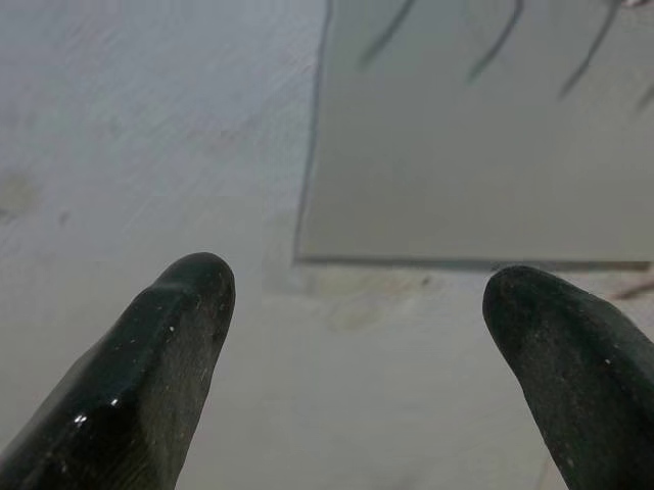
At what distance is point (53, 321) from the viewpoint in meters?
0.231

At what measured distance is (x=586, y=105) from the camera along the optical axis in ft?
0.830

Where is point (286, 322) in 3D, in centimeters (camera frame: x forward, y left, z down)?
(26.6, 2.9, 5.2)

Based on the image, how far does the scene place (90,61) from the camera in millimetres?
189

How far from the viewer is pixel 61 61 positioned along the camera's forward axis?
0.612 ft

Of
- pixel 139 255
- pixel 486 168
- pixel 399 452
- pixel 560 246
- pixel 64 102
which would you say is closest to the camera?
pixel 64 102

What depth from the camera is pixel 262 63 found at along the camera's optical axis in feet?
0.677

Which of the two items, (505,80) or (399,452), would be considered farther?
(399,452)

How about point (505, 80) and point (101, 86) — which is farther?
point (505, 80)

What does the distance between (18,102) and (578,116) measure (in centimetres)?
30.6

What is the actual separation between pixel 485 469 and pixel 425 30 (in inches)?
14.55

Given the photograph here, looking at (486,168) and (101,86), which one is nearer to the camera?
(101,86)

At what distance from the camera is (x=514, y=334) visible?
3.49 inches

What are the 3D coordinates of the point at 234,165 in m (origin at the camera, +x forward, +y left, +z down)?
(0.222, 0.052, -0.041)

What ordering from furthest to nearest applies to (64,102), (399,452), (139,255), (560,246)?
1. (399,452)
2. (560,246)
3. (139,255)
4. (64,102)

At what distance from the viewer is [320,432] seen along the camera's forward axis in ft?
1.014

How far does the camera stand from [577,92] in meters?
0.248

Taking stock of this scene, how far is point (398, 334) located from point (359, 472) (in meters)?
0.133

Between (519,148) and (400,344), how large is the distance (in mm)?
154

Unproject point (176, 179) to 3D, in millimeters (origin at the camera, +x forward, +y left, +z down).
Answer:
(218, 82, -33)

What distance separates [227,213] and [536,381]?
0.607 ft

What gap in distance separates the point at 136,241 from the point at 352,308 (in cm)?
13.8

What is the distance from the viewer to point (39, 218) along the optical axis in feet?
0.688
